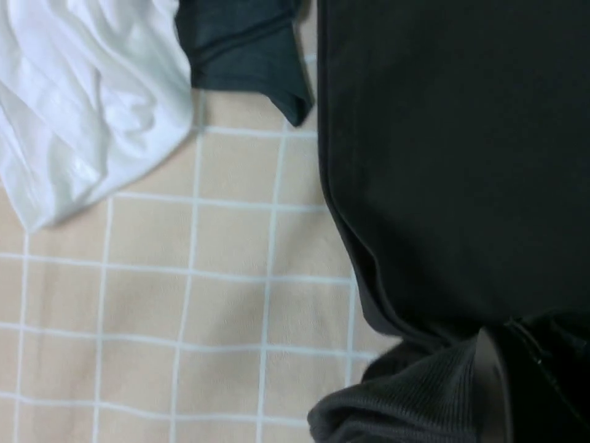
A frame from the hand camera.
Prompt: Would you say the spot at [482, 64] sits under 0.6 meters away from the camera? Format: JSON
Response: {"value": true}

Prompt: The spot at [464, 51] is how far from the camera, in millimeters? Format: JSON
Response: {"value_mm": 283}

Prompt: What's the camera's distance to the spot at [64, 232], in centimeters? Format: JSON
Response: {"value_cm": 31.5}

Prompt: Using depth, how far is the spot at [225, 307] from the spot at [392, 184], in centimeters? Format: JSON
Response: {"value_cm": 11.3}

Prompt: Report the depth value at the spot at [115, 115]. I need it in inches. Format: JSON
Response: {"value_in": 11.6}

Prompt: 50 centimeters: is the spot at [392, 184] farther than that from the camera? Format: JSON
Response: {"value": false}

